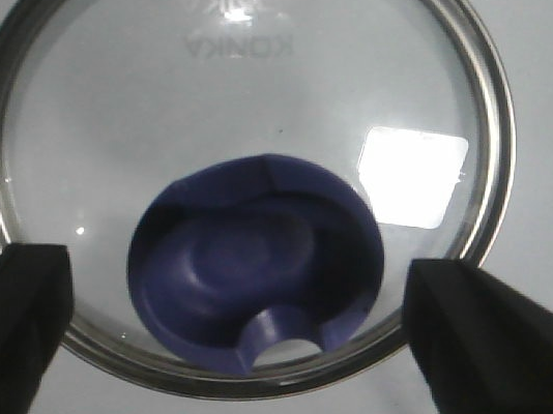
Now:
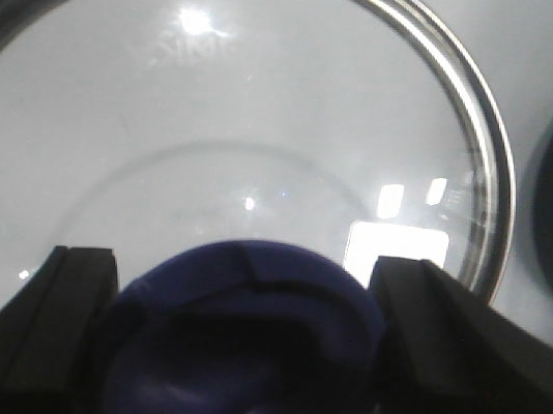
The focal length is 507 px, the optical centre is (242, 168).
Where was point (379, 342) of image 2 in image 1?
on the gripper
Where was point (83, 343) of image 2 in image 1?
on the gripper
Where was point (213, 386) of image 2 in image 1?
moved
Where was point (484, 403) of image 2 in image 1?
on the gripper
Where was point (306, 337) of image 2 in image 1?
moved
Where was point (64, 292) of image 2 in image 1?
on the gripper
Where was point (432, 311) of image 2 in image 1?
on the gripper
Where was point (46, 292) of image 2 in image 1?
on the gripper
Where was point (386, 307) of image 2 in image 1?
on the gripper
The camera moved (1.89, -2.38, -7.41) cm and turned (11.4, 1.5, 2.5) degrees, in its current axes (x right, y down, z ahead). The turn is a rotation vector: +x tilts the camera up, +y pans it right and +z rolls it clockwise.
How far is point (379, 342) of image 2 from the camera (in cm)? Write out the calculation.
Match in image 1: it moves with the camera, so can't triangulate
Estimated depth ≈ 9.2 cm
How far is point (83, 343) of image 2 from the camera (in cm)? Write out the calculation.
Match in image 1: it moves with the camera, so can't triangulate
Estimated depth ≈ 8.4 cm
